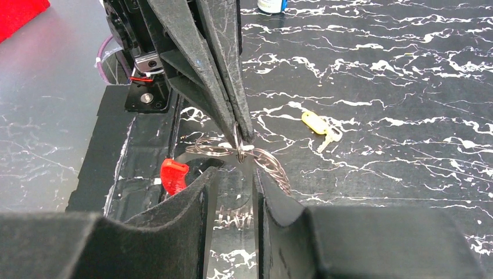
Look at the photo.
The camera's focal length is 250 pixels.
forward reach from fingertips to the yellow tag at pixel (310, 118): 7.8in
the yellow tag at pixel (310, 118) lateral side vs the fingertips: Right
